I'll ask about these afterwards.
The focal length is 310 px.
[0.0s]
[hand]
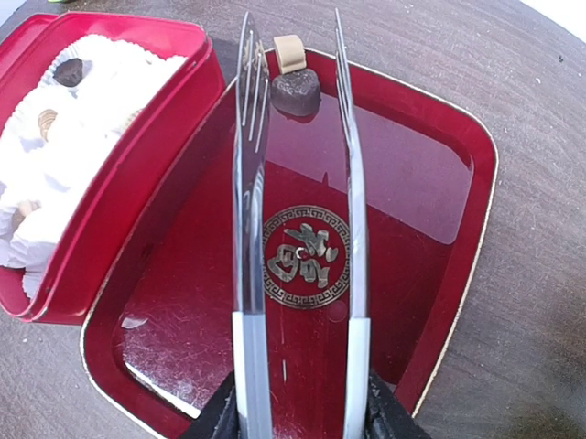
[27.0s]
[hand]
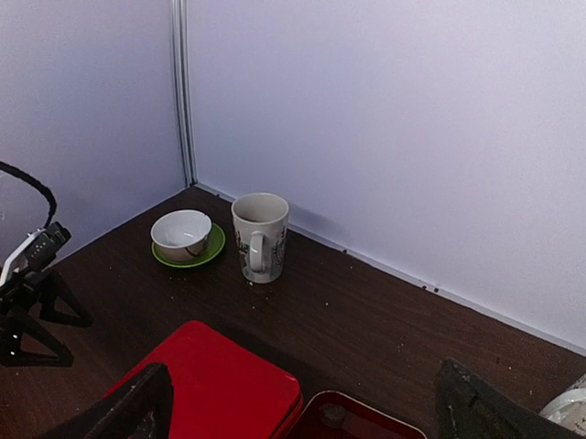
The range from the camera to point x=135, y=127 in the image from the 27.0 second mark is 659 mm.
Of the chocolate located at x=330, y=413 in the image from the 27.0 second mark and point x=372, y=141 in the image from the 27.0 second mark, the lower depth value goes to the chocolate located at x=330, y=413 in the image from the 27.0 second mark.
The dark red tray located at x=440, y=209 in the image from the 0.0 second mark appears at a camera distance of 168 mm.
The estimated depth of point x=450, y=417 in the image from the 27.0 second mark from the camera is 77 mm.
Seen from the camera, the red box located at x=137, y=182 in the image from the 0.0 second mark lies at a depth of 142 mm.
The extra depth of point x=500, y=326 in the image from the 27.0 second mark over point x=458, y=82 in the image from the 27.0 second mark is 71 mm.
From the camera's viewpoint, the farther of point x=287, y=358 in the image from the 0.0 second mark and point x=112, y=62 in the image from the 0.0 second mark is point x=112, y=62 in the image from the 0.0 second mark.
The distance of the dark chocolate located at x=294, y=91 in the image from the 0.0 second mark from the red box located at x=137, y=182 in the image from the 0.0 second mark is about 104 mm.
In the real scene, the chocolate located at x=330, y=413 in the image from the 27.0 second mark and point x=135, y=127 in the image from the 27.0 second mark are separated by 713 mm, point to point.
